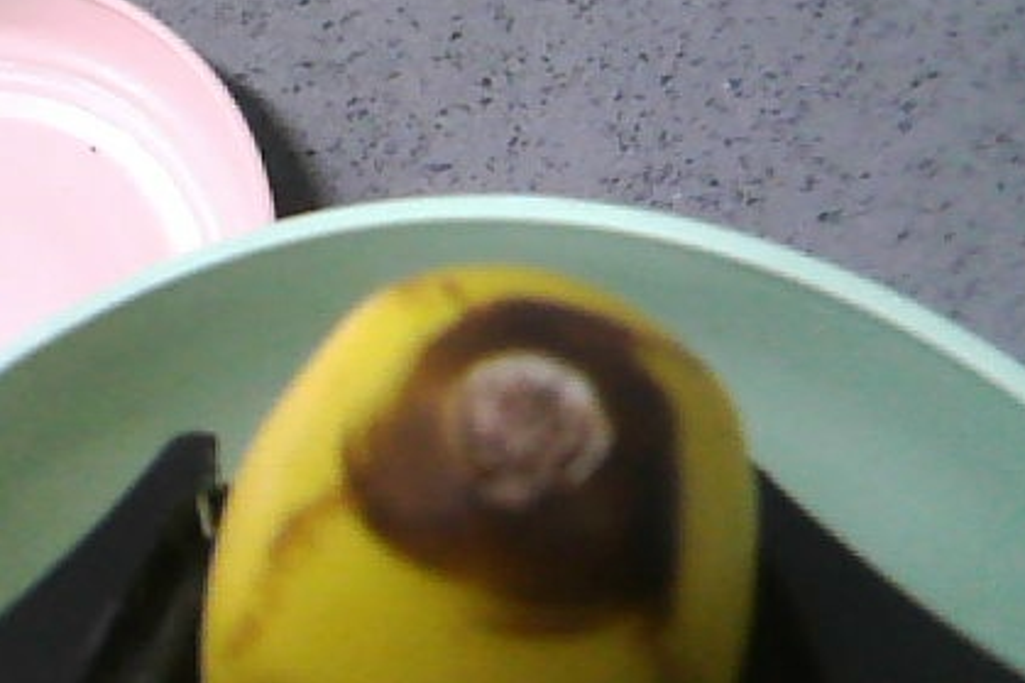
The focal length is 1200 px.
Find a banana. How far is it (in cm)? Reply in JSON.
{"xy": [480, 593], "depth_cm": 6.5}
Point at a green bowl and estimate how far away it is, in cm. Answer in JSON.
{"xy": [996, 503], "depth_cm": 14.3}
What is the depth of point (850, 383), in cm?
14.9
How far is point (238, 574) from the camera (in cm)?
7.5
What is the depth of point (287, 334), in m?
0.171
